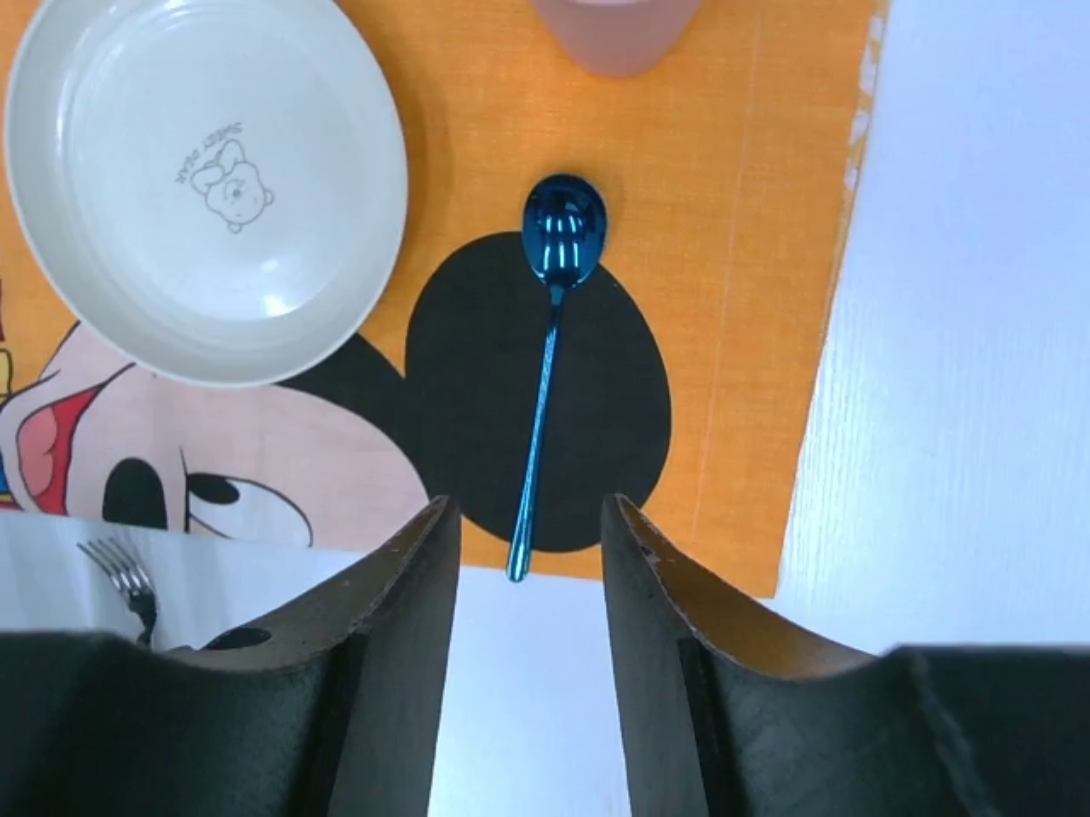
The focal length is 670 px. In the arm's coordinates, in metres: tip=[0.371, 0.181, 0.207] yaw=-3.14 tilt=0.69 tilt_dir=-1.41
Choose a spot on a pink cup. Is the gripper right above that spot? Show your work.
Pink cup: pixel (615, 38)
Where the gripper would land: (579, 384)
Offset right in the image ≈ 0.013 m
Offset up in the image ≈ 0.138 m
Image right, in the arm's axes = (cos(yaw), sin(yaw)) = (cos(-3.14), sin(-3.14)) = (-1.000, -0.002)
Image up, in the arm's axes = (-sin(yaw), cos(yaw)) = (0.002, -1.000)
Move = offset right × image right + offset up × image up = 0.013 × (-1.000, -0.002) + 0.138 × (0.002, -1.000) = (-0.013, -0.138) m
Target = tip + move = (0.371, 0.181) + (-0.013, -0.138) = (0.358, 0.043) m
Length of the move = √((-0.013)² + (-0.138)²) = 0.139 m
Lined up (within 0.02 m)? 0.139 ≥ 0.02, so no
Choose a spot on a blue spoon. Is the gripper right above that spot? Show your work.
Blue spoon: pixel (566, 208)
Where the gripper would land: (579, 384)
Offset right in the image ≈ -0.006 m
Offset up in the image ≈ 0.082 m
Image right, in the arm's axes = (cos(yaw), sin(yaw)) = (cos(-3.14), sin(-3.14)) = (-1.000, -0.002)
Image up, in the arm's axes = (-sin(yaw), cos(yaw)) = (0.002, -1.000)
Move = offset right × image right + offset up × image up = -0.006 × (-1.000, -0.002) + 0.082 × (0.002, -1.000) = (0.006, -0.082) m
Target = tip + move = (0.371, 0.181) + (0.006, -0.082) = (0.377, 0.099) m
Length of the move = √(0.006² + (-0.082)²) = 0.082 m
Lined up (within 0.02 m)? 0.082 ≥ 0.02, so no
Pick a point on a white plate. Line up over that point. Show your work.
White plate: pixel (206, 148)
Where the gripper would land: (579, 384)
Offset right in the image ≈ -0.185 m
Offset up in the image ≈ 0.112 m
Image right, in the arm's axes = (cos(yaw), sin(yaw)) = (cos(-3.14), sin(-3.14)) = (-1.000, -0.002)
Image up, in the arm's axes = (-sin(yaw), cos(yaw)) = (0.002, -1.000)
Move = offset right × image right + offset up × image up = -0.185 × (-1.000, -0.002) + 0.112 × (0.002, -1.000) = (0.185, -0.112) m
Target = tip + move = (0.371, 0.181) + (0.185, -0.112) = (0.556, 0.069) m
Length of the move = √(0.185² + (-0.112)²) = 0.216 m
Lined up before moving (within 0.02 m)? 0.216 ≥ 0.02, so no
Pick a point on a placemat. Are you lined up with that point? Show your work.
Placemat: pixel (717, 152)
Where the gripper would land: (579, 384)
Offset right in the image ≈ 0.060 m
Offset up in the image ≈ 0.109 m
Image right, in the arm's axes = (cos(yaw), sin(yaw)) = (cos(-3.14), sin(-3.14)) = (-1.000, -0.002)
Image up, in the arm's axes = (-sin(yaw), cos(yaw)) = (0.002, -1.000)
Move = offset right × image right + offset up × image up = 0.060 × (-1.000, -0.002) + 0.109 × (0.002, -1.000) = (-0.060, -0.109) m
Target = tip + move = (0.371, 0.181) + (-0.060, -0.109) = (0.311, 0.072) m
Length of the move = √((-0.060)² + (-0.109)²) = 0.124 m
Lined up (within 0.02 m)? 0.124 ≥ 0.02, so no
